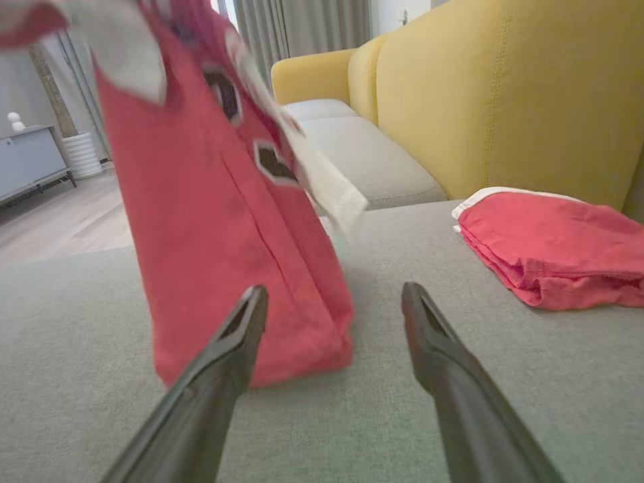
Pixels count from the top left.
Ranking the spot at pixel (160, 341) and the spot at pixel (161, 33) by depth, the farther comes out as the spot at pixel (160, 341).
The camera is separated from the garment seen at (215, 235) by 193 mm.
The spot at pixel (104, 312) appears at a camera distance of 305 mm.
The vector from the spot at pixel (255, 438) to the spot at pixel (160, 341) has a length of 85 mm.
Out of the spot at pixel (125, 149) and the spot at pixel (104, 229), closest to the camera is the spot at pixel (125, 149).
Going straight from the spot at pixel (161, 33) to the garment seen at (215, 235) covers 105 mm.
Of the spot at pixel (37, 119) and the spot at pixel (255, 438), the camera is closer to the spot at pixel (255, 438).
